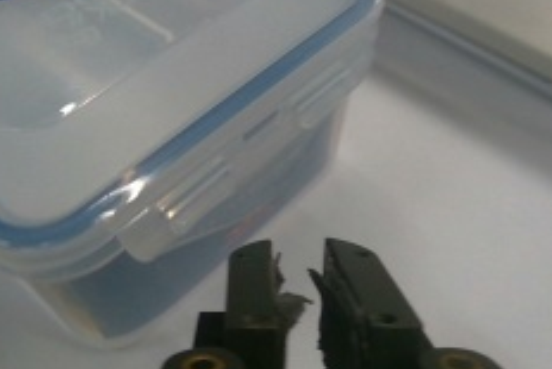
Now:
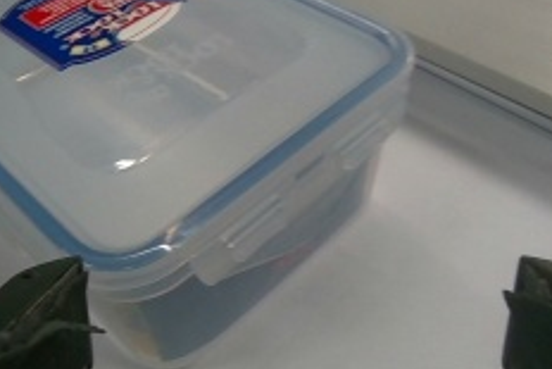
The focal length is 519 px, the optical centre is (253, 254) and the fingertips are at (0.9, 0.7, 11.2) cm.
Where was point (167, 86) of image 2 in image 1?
[98, 28]
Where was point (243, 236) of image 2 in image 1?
[183, 205]
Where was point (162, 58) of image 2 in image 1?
out of view
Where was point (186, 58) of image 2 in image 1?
out of view
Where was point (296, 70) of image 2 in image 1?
[250, 9]
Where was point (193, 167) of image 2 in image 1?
[127, 125]
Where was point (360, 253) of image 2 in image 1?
[324, 217]
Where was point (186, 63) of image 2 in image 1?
out of view
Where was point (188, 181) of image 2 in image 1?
[119, 141]
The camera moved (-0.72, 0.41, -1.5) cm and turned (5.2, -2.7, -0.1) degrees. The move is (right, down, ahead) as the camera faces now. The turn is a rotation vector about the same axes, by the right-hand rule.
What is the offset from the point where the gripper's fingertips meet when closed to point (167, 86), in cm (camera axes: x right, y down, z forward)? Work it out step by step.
Same point in image 1: (98, 28)
Lens distortion: small
With the camera's turn undone = (98, 28) rotated by (-5.2, 2.7, 0.1) degrees = (129, 84)
Shift in x = 129 − 167 = -38 px
Pixels from centre = 129 − 253 = -124 px
Depth = (focal length × move right − pixels from centre × move ahead) / shift = (519 × (-0.72) − (-124) × (-1.5)) / (-38) = (-373.68 − 186) / (-38) = -559.68 / (-38) = 14.7 cm
Right of the camera = (x − centre x) × depth / focal length = (167 − 253) × 14.7 / 519 = -2.4 cm
Down from the camera = (y − centre y) × depth / focal length = (86 − 254) × 14.7 / 519 = -4.8 cm
From the fingertips = (right, down, depth) − fingertips = (-2.4, -4.8, 14.7) − (0.9, 0.7, 11.2) = (-3.3, -5.5, 3.5) cm
Between the fingers? no
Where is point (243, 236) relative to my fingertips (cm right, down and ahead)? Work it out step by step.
Same point in image 1: (183, 205)
Lens distortion: small
With the camera's turn undone = (183, 205) rotated by (-5.2, 2.7, 0.1) degrees = (208, 252)
Shift in x = 208 − 243 = -35 px
Pixels from centre = 208 − 253 = -45 px
Depth = (focal length × move right − pixels from centre × move ahead) / shift = (519 × (-0.72) − (-45) × (-1.5)) / (-35) = (-373.68 − 67.5) / (-35) = -441.18 / (-35) = 12.6 cm
Right of the camera = (x − centre x) × depth / focal length = (243 − 253) × 12.6 / 519 = -0.2 cm
Down from the camera = (y − centre y) × depth / focal length = (236 − 254) × 12.6 / 519 = -0.4 cm
From the fingertips = (right, down, depth) − fingertips = (-0.2, -0.4, 12.6) − (0.9, 0.7, 11.2) = (-1.1, -1.1, 1.4) cm
Between the fingers? no
